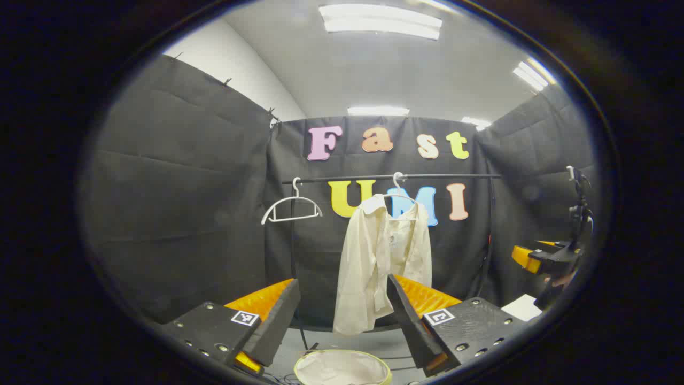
(1) Need the closer of pixel (416,102) and pixel (394,139) to the camera.
Solution: Pixel (394,139).
(2) Tell me how far into the scene pixel (288,95) sits, measured from the camera.
Solution: 7.8ft.
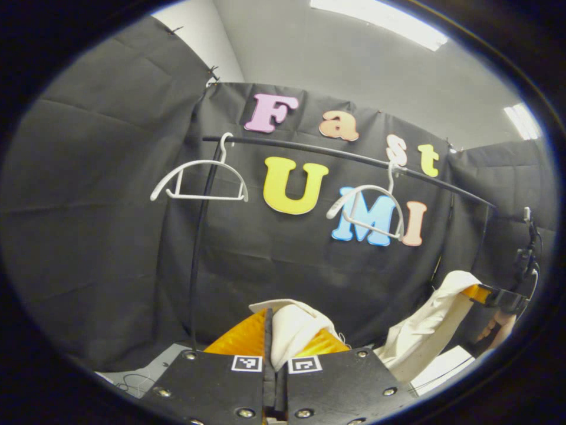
(3) Need the closer of pixel (390,257) and pixel (397,112) to the camera.
Solution: Pixel (390,257).
(4) Tell me how far into the scene pixel (192,127) sits, measured from the camera.
Solution: 3.2ft.
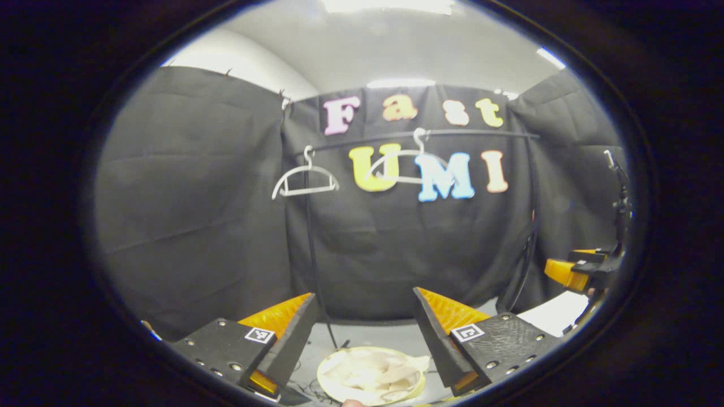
(5) Need the closer of pixel (305,265) and pixel (345,80) to the camera.
Solution: Pixel (305,265).
(6) Tell me how far into the scene pixel (401,91) sits, measured from the camera.
Solution: 3.7ft.
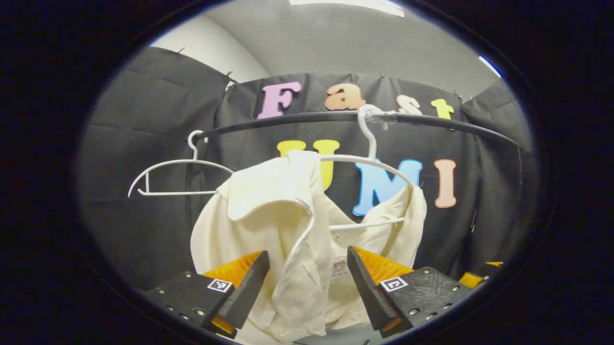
(7) Need the closer of the rail at (431,122) and pixel (264,85) to the camera.
Solution: The rail at (431,122).
(8) Tell me how far into the scene pixel (319,64) sits, measured from the camera.
Solution: 6.5ft.
